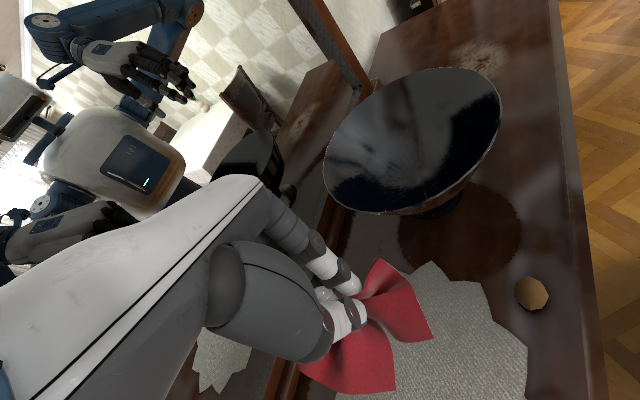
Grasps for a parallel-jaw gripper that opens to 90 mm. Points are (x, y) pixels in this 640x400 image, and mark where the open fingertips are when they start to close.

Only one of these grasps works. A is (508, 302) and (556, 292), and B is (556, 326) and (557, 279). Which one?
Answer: A

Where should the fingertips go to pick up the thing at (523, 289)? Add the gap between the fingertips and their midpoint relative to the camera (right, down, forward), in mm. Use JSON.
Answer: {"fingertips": [[504, 293], [559, 297]], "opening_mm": 56, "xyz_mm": [276, 125, 331]}

